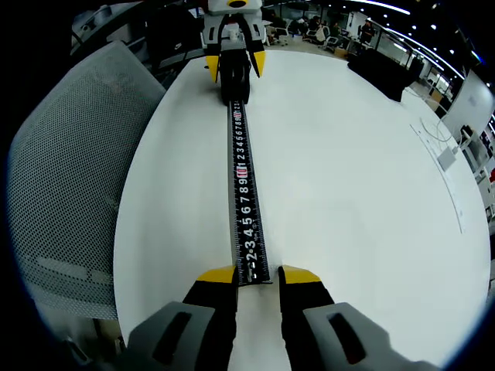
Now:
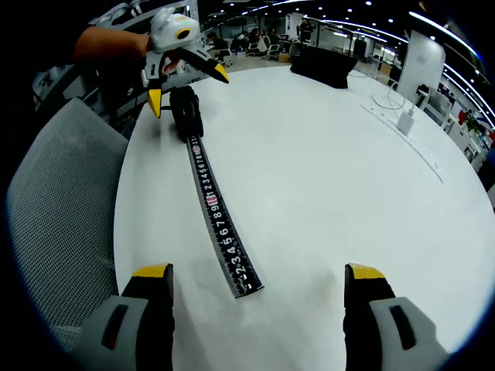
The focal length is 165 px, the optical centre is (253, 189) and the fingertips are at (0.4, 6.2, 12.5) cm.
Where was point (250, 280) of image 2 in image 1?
[258, 271]
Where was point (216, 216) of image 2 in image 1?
[241, 191]
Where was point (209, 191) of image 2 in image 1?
[241, 161]
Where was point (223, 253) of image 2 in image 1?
[239, 234]
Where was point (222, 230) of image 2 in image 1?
[244, 208]
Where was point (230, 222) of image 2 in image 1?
[255, 201]
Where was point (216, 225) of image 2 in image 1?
[239, 200]
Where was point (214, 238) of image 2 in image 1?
[233, 213]
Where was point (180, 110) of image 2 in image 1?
[229, 71]
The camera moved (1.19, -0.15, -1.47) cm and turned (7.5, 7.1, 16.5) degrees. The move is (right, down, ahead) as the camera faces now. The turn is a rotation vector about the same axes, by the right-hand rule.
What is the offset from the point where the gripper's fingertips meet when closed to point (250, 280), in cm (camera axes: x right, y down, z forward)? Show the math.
Same point in image 1: (258, 271)
Lens distortion: too large to triangulate
Estimated depth ≈ 12.0 cm
Right of the camera ≈ -0.3 cm
Down from the camera ≈ 7.4 cm
Offset = (right, down, depth) - fingertips = (-0.3, 7.4, 12.0) - (0.4, 6.2, 12.5) = (-0.7, 1.2, -0.5) cm
Between the fingers? maybe
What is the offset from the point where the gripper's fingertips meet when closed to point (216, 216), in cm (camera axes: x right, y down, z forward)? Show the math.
Same point in image 1: (241, 191)
Lens distortion: small
With the camera's turn undone = (241, 191) rotated by (-7.5, -7.1, -16.5) degrees = (224, 219)
Disparity in x = 224 - 216 = 8 px, too small to triangulate
Estimated depth ≈ 16.0 cm
Right of the camera = (x - centre x) * depth / focal length = (216 - 253) * 16.0 / 165 = -3.6 cm
Down from the camera = (y - centre y) * depth / focal length = (216 - 189) * 16.0 / 165 = 2.6 cm
Offset = (right, down, depth) - fingertips = (-3.6, 2.6, 16.0) - (0.4, 6.2, 12.5) = (-4.0, -3.6, 3.5) cm
Between the fingers? no
